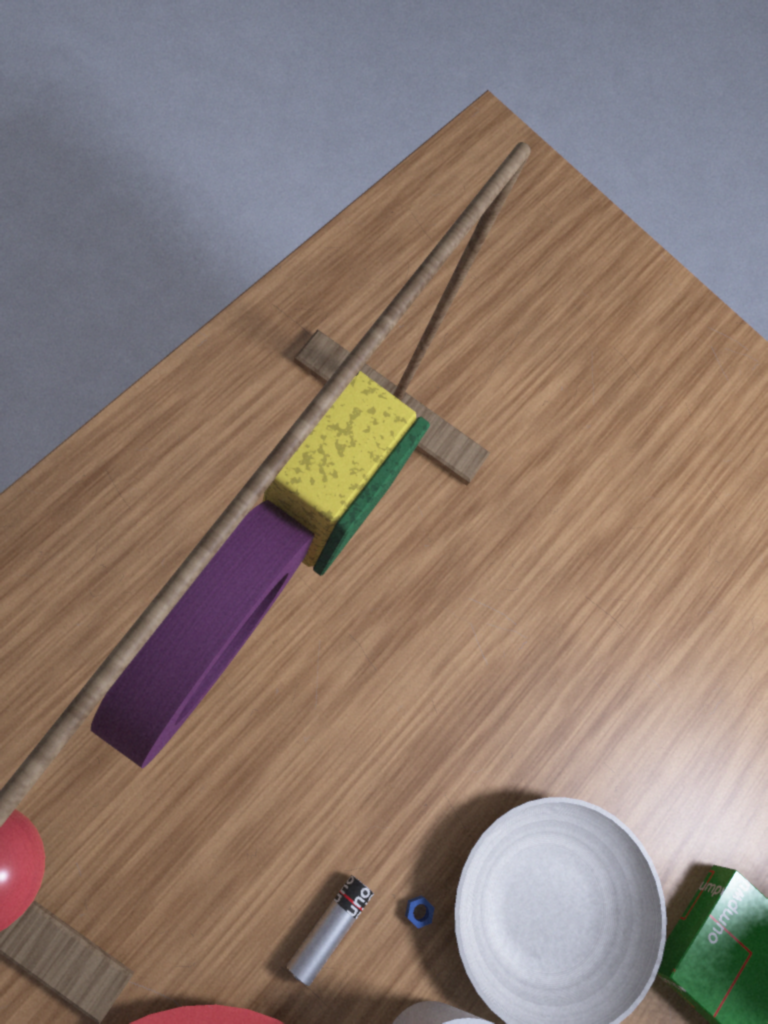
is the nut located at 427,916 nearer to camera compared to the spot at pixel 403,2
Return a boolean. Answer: true
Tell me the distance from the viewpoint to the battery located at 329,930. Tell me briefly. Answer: Roughly 51 cm.
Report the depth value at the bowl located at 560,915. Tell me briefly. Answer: Close to 56 cm.
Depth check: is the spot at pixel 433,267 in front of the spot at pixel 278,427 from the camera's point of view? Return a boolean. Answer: true
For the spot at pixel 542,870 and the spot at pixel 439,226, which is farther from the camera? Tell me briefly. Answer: The spot at pixel 439,226, by depth.
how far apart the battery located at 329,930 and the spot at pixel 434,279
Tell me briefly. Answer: Straight line: 48 cm.
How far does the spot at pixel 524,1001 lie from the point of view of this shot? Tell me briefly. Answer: Approximately 53 cm.
